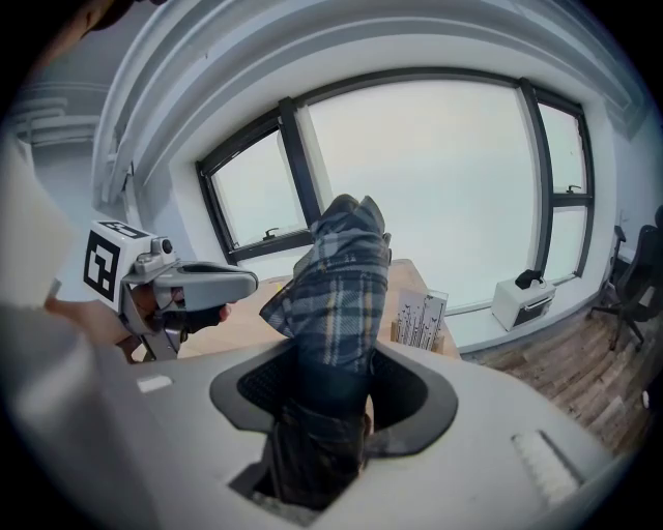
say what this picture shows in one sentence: a fisheye view from a gripper with a bunched plaid cloth item in front of it, above a wooden table by some big windows.
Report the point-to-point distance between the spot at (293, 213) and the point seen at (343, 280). Around 1.041 meters, point to point.
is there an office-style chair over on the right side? yes, a dark one
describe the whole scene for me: it's a bright room with white walls, dark-framed windows and a wood-look floor, seen through a fisheye lens. a blue and grey plaid piece of fabric sticks up in the middle over a light wooden table, and a hand on the left holds a grey device with a black and white square marker on it. a white box sits by the window and a dark chair is off to the right.
